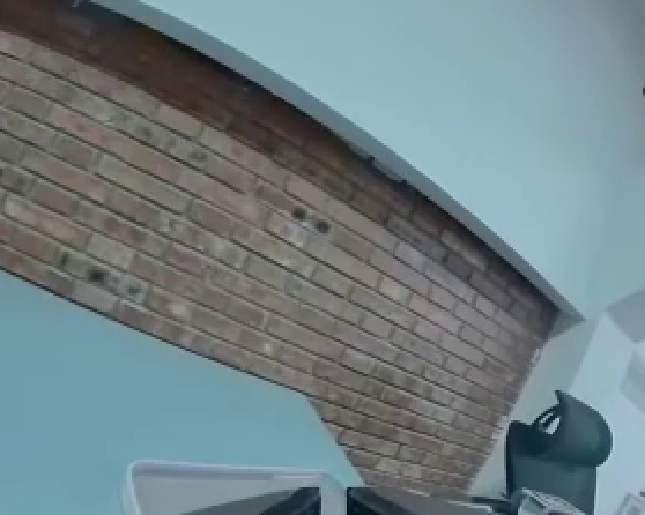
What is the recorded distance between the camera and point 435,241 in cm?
106.2

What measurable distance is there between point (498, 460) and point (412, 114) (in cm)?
133.4

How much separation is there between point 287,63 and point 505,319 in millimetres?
1081

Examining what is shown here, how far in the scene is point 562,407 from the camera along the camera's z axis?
67.5cm

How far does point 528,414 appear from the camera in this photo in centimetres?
117.3

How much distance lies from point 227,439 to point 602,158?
1.552 meters

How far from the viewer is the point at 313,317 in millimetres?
940

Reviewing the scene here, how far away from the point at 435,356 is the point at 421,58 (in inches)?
34.86

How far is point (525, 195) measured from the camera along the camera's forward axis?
1.007 metres

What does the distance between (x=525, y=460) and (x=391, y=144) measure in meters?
0.807

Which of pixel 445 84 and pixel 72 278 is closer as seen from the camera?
pixel 72 278

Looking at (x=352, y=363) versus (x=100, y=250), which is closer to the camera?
(x=100, y=250)

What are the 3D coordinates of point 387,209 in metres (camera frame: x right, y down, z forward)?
(0.184, -0.141, 1.000)

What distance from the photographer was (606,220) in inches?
46.08

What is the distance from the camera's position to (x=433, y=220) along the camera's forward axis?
3.458ft

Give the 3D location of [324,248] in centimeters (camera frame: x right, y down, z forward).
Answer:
(0.6, -2.6, 94.3)

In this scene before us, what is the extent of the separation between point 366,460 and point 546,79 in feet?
4.646

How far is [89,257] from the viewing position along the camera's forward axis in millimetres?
747

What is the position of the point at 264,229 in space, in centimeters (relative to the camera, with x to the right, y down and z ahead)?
(-14.6, -7.2, 88.9)

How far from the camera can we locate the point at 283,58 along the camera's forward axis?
75.2 centimetres

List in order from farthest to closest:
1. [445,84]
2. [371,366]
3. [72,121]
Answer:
[371,366] > [445,84] > [72,121]

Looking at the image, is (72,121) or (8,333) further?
(72,121)

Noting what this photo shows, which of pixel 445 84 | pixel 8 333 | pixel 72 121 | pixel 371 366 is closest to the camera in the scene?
pixel 8 333
